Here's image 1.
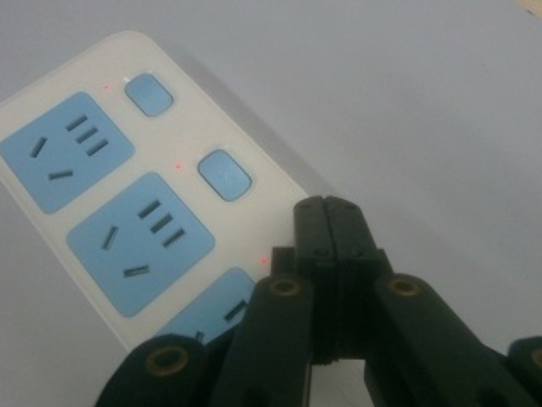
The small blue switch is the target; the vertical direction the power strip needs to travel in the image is up.
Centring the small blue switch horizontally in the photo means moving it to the right.
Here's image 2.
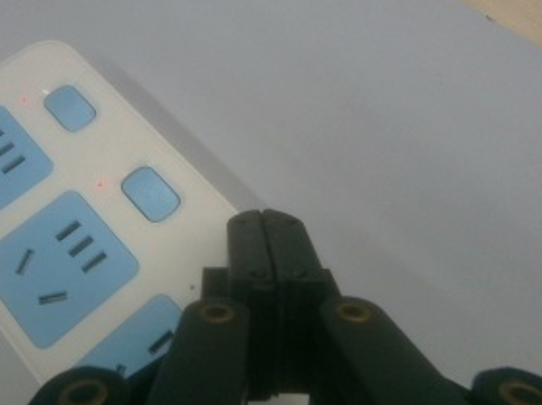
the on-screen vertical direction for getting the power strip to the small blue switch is up
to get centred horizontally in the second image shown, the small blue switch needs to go right.
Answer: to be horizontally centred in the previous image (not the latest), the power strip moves right.
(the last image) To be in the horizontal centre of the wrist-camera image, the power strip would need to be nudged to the right.
